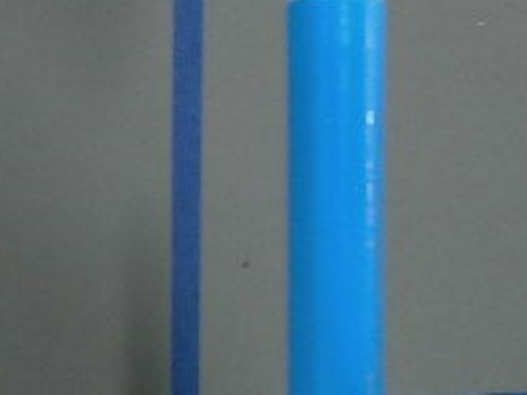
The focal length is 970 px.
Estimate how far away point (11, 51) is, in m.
0.33
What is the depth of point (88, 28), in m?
0.33
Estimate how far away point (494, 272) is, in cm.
35.8
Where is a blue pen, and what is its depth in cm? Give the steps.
Position in the image: (333, 13)
Endpoints: (289, 310), (383, 310)
Size in pixels = 383 − 289 = 94 px
Physical size ≈ 1.4 cm
Distance = focal length × physical size ÷ size in pixels = 970 × 1.4 ÷ 94 = 14.4 cm
